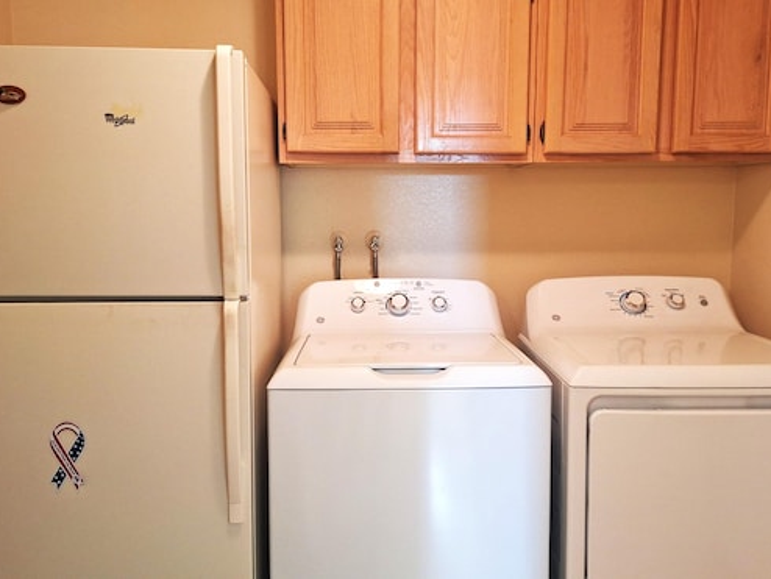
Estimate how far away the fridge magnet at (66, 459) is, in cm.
124.0
